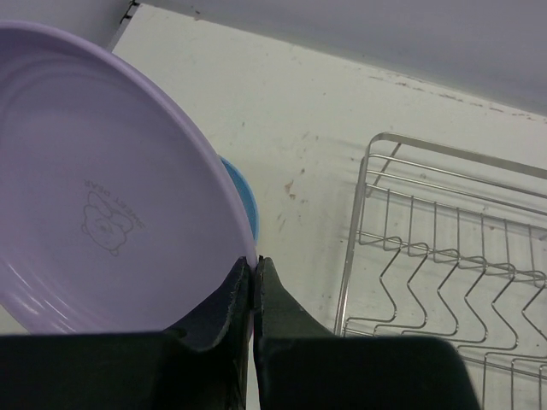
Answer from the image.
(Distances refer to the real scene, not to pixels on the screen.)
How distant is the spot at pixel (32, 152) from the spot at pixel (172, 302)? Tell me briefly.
Straight line: 0.099m.

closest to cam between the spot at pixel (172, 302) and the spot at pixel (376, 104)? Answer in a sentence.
The spot at pixel (172, 302) is in front.

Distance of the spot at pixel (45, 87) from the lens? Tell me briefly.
Depth: 0.142m.

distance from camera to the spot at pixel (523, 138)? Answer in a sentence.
That's 0.484m.

